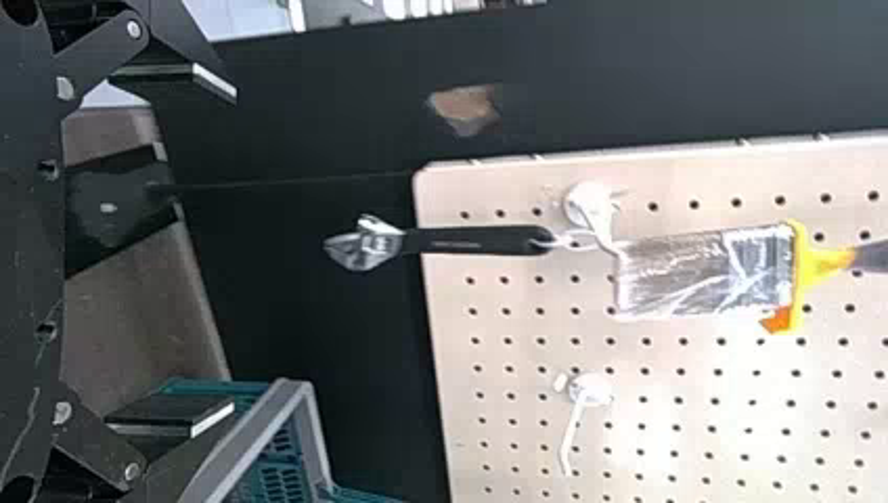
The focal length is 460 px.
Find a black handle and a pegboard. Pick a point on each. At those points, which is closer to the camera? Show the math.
Black handle: at (507, 239), depth ≈ 28.5 cm
Pegboard: at (744, 420), depth ≈ 38.7 cm
Comparison: 28.5 < 38.7
Closer to the camera: black handle
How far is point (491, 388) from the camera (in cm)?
42.4
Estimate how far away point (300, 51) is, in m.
0.409
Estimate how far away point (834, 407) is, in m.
0.369
